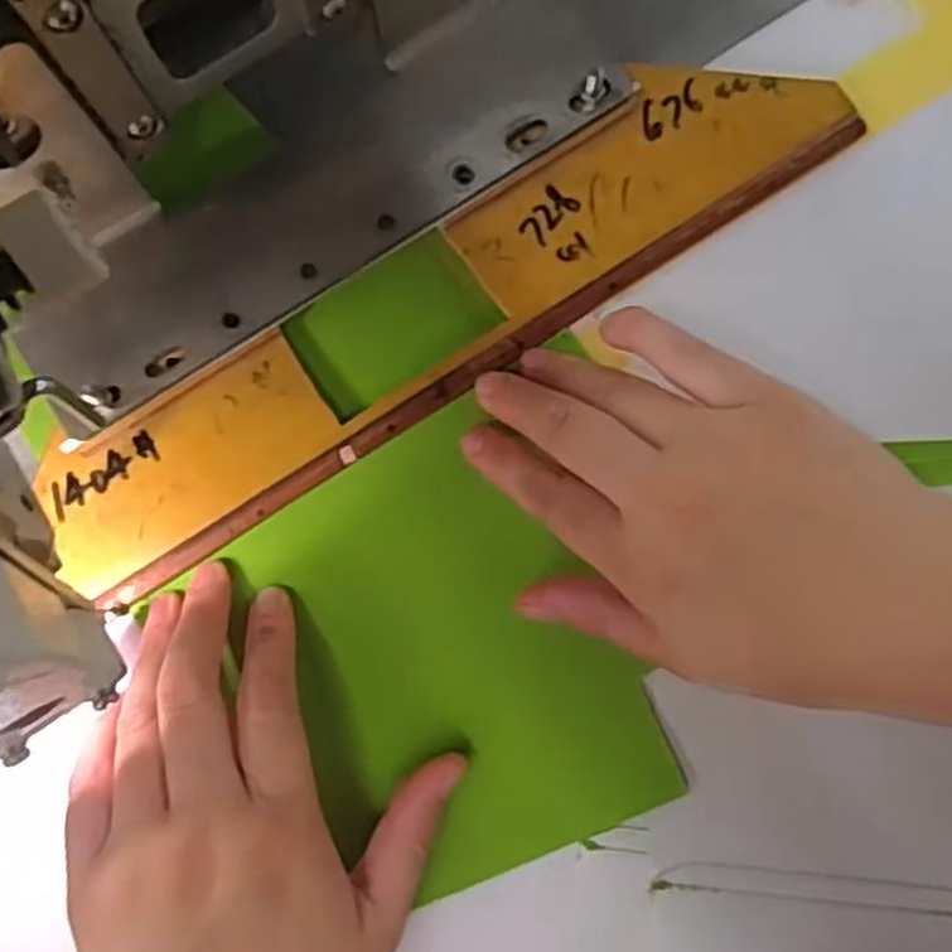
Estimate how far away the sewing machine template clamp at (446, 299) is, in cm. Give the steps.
Endpoints: (58, 576), (828, 84)
True size ≈ 30.8 cm
Size in the image = √((828 − 58)² + (576 − 84)²) = 914 px
Focal length ≈ 900 px
Distance = focal length × true size ÷ size in the image = 900 × 30.8 ÷ 914 = 30.3 cm
